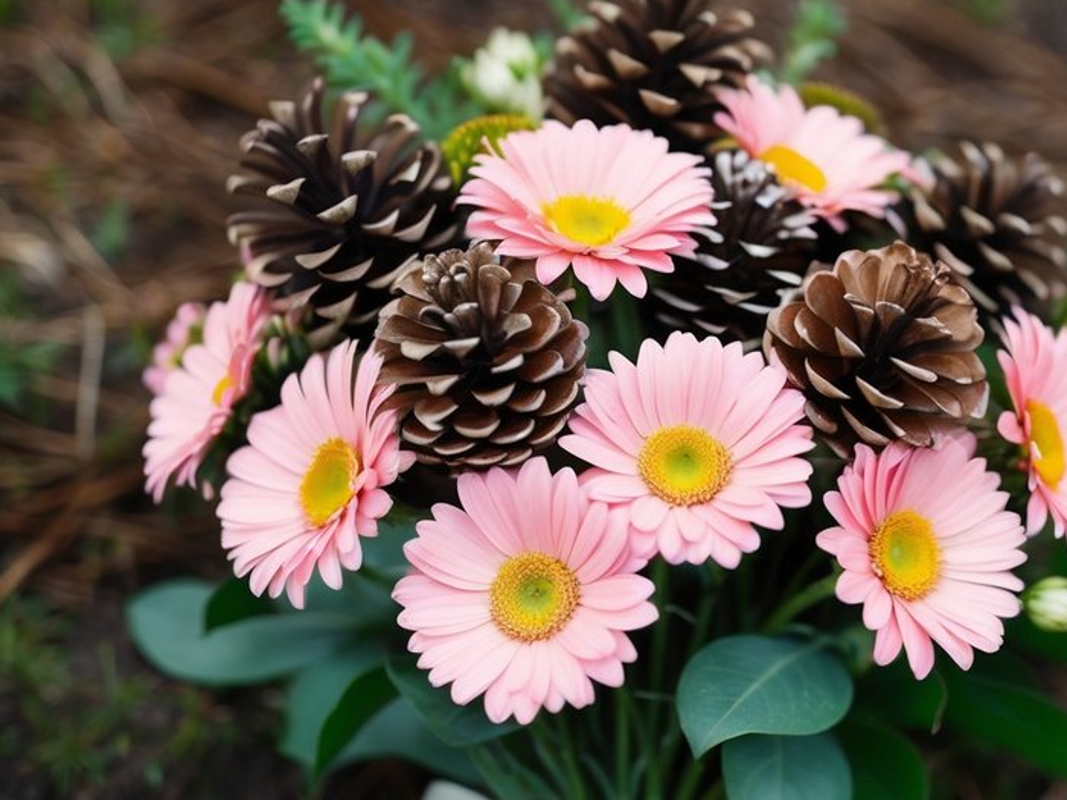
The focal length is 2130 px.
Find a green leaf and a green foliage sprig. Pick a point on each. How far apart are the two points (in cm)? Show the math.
Green leaf: at (232, 642), depth ~ 67.7 cm
Green foliage sprig: at (372, 64), depth ~ 62.6 cm
Offset in the image plane ~ 18.2 cm
Depth offset = 67.7 - 62.6 = 5.1 cm
Total distance = sqrt(offset in the image plane**2 + depth offset**2) = sqrt(18.2**2 + 5.1**2) = 18.9 cm
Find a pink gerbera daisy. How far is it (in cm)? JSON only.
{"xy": [523, 593], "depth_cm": 54.4}
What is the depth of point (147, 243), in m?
0.823
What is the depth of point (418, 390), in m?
0.536
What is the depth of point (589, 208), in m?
0.558
